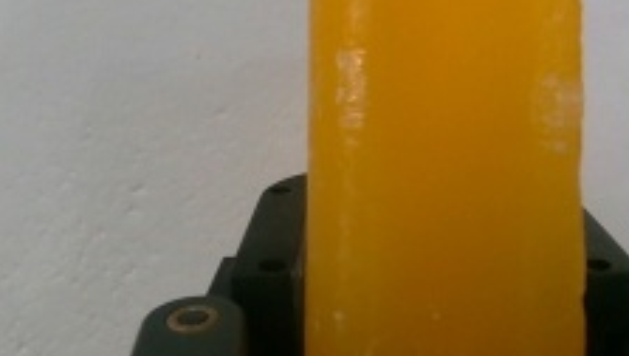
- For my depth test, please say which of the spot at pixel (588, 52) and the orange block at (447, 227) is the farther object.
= spot at pixel (588, 52)
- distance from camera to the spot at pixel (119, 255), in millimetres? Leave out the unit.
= 132
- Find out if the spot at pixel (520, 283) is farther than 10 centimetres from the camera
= Nope
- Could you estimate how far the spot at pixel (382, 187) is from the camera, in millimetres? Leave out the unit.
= 73
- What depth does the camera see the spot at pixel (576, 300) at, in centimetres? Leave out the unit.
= 7.2
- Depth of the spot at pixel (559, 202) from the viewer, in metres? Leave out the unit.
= 0.073
